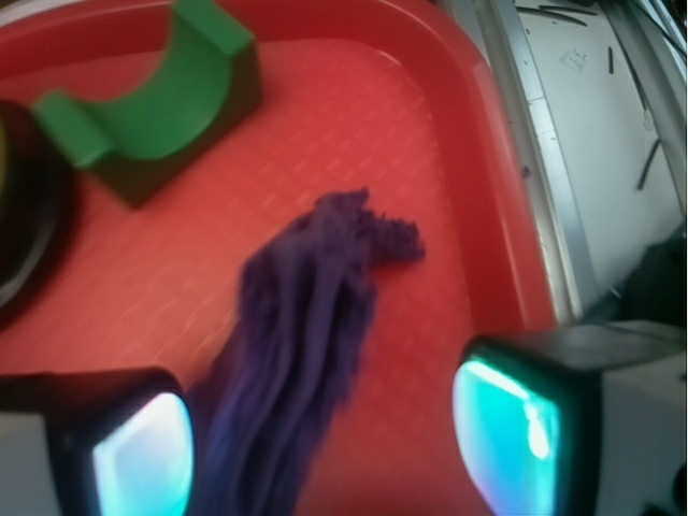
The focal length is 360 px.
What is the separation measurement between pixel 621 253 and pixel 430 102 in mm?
109

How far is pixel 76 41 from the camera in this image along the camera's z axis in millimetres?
128

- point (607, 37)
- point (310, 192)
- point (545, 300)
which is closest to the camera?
point (545, 300)

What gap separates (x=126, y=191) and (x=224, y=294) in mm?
44

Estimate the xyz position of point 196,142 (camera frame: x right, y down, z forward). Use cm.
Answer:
(-4.3, -4.0, 11.7)

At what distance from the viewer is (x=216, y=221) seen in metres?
0.12

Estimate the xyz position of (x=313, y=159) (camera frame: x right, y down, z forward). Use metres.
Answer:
(-0.005, -0.037, 0.126)

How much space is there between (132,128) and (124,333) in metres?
0.07

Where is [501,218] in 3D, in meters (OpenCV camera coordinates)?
(0.054, -0.014, 0.108)

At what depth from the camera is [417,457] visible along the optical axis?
106 mm

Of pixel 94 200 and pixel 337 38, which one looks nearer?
pixel 94 200

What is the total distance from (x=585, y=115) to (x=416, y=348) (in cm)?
14.6

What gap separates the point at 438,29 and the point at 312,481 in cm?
15.7

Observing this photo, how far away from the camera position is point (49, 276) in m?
0.11

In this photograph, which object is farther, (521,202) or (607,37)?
(607,37)

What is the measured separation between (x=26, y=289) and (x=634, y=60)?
11.78 inches

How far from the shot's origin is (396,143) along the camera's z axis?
12.9cm

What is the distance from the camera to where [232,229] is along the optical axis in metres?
0.12

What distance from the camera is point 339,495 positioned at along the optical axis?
10.2 cm

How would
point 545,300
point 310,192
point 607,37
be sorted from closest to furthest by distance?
point 545,300
point 310,192
point 607,37

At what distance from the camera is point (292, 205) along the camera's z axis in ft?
0.40

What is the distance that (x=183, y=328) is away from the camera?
0.11 meters

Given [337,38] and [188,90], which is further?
[337,38]
